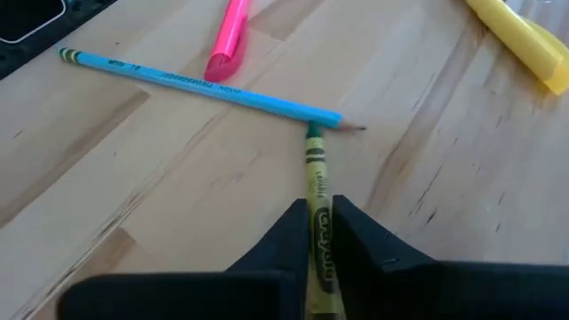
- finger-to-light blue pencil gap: 4 centimeters
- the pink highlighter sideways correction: 4 centimeters left
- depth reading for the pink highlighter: 13 centimeters
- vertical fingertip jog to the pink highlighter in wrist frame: 6 centimeters up
